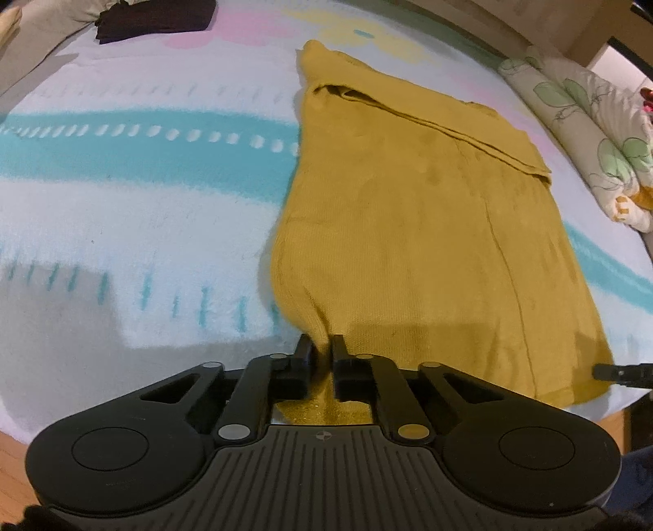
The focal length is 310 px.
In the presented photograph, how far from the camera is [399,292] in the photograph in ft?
0.583

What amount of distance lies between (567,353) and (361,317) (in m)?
0.214

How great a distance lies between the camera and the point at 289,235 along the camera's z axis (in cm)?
17.4

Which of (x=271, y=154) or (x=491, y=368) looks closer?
(x=491, y=368)

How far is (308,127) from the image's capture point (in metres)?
0.232

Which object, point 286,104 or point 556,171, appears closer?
point 286,104

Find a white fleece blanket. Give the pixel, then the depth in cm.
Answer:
(122, 213), 15.1 cm

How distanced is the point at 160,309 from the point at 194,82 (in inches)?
8.85

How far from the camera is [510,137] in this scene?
36.6cm

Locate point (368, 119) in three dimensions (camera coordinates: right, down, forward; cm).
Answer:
(4.0, -14.9, 26.8)

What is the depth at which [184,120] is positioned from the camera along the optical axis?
0.195 metres

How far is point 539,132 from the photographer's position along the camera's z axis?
20.59 inches

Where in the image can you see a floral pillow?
[591, 135]

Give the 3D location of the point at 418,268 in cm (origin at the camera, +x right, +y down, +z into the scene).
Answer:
(5.9, -0.3, 19.2)

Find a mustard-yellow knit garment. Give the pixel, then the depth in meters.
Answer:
(429, 228), 0.214 meters

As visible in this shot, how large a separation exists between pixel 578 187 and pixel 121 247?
73.6 centimetres

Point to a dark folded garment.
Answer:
(150, 18)

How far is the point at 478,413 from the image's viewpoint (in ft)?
0.209

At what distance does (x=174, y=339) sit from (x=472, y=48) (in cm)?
123.5

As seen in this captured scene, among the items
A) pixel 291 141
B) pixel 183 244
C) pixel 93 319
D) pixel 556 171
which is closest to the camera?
pixel 93 319

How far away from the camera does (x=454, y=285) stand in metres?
0.196
